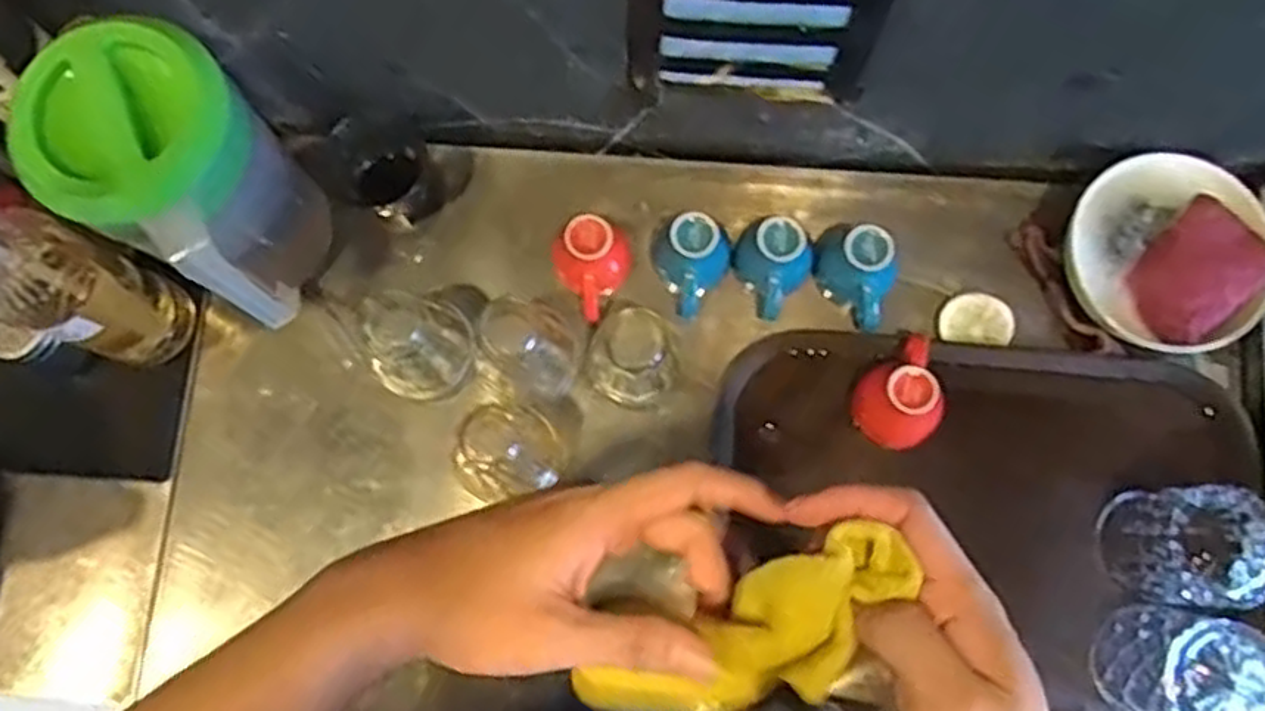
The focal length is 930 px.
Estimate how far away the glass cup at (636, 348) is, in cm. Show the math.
Edge pixels: (630, 301), (630, 408)
True span ≈ 8.1 cm
Span in the image = 408 - 301 = 107 px
Distance from the camera = focal length · true span / span in the image = 930 · 8.1 / 107 = 70.4 cm
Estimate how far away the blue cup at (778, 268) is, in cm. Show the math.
Edge pixels: (773, 215), (772, 321)
True span ≈ 8.2 cm
Span in the image = √((773 - 772)² + (321 - 215)²) = 106 px
Distance from the camera = focal length · true span / span in the image = 930 · 8.2 / 106 = 71.9 cm
